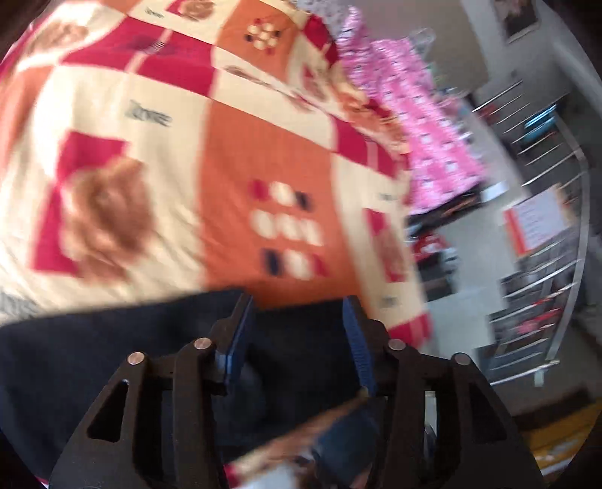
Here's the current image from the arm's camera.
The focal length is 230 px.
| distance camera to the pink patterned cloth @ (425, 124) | 0.88 m. |
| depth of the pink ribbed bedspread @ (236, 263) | No pink ribbed bedspread in this image. |
